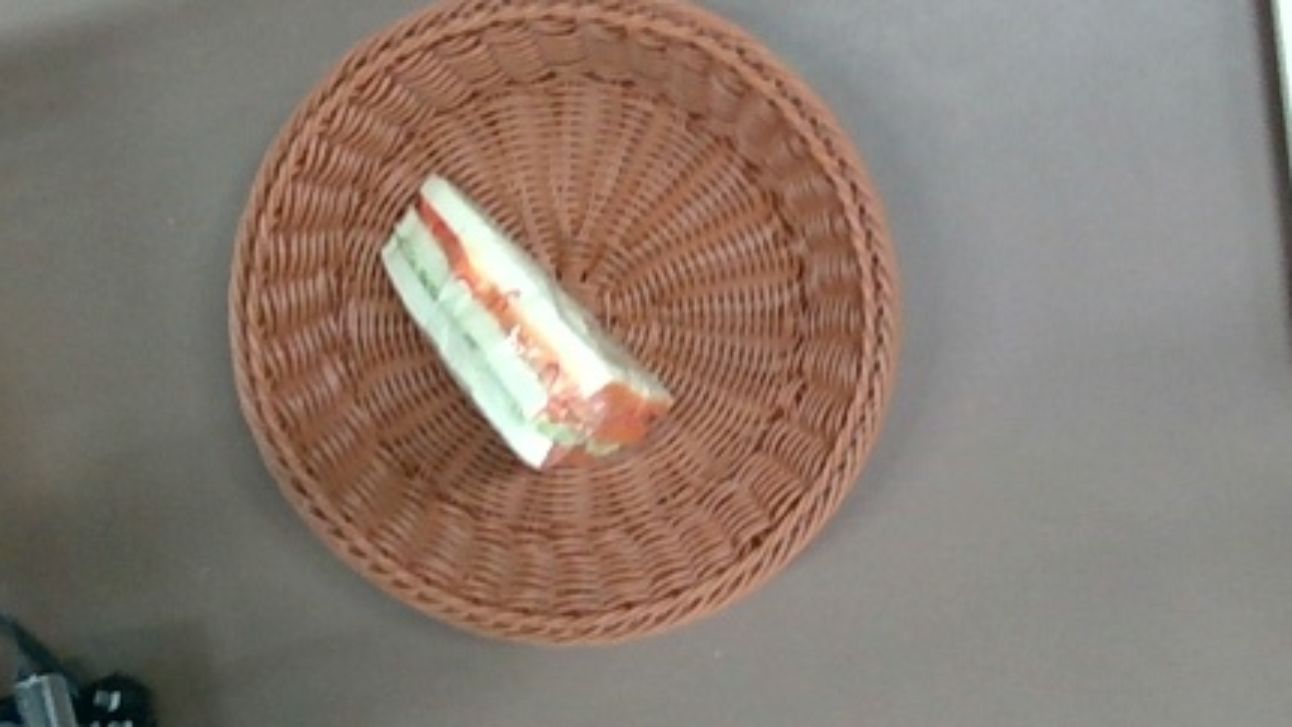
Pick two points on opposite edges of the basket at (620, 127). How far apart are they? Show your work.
Actual span ≈ 28.9 cm
Edges: (232, 310), (896, 310)
Span in the image = 896 − 232 = 664 px
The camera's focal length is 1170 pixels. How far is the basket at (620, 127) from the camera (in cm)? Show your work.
Depth = focal length × actual span ÷ span in the image = 1170 × 28.9 ÷ 664 = 50.9 cm
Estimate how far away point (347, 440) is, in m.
0.54
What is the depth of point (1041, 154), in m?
0.56
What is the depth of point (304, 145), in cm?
49.6
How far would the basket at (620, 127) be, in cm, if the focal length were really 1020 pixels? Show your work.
Depth = focal length × actual span ÷ span in the image = 1020 × 28.9 ÷ 664 = 44.4 cm
